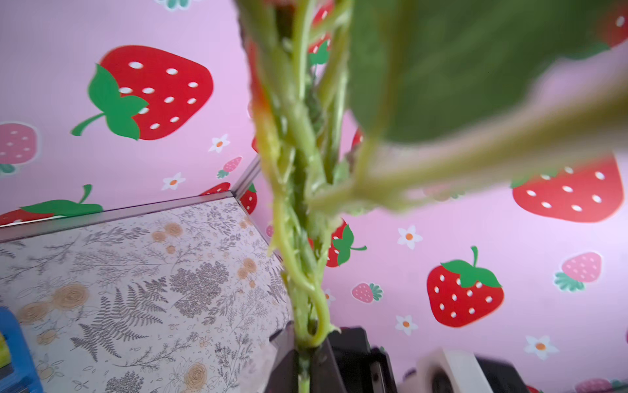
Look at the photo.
Operator: what is distance between pixel [160, 342] and pixel [383, 241]
Use centimetres. Format: JSON
Robot: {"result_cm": 54.9}
Operator: Of the two, pixel [251, 246] and pixel [108, 265], which is closest to the camera? Format: JSON
Robot: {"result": "pixel [108, 265]"}
Operator: Give an estimate of the distance between pixel [294, 352] and pixel [251, 246]. Use centimetres. Format: JSON
Robot: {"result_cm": 62.8}
Operator: If I'm looking through this camera, how far away is pixel [390, 318], in centimetres? Format: JSON
Robot: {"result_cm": 66.2}
Operator: How far does pixel [536, 325] lie from the point of view of this shot, in centimetres? Format: JSON
Robot: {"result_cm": 52.3}
Operator: What is the distance between pixel [390, 318] and pixel [108, 265], measured point to point, in centimetres? Format: JSON
Robot: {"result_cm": 70.1}
